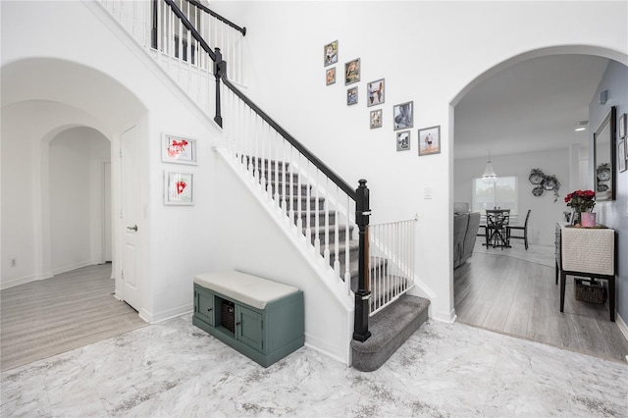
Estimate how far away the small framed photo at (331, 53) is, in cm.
349.2
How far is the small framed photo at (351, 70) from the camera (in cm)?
330.2
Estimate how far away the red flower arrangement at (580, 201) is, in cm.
295.7
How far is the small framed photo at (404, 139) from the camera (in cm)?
293.0
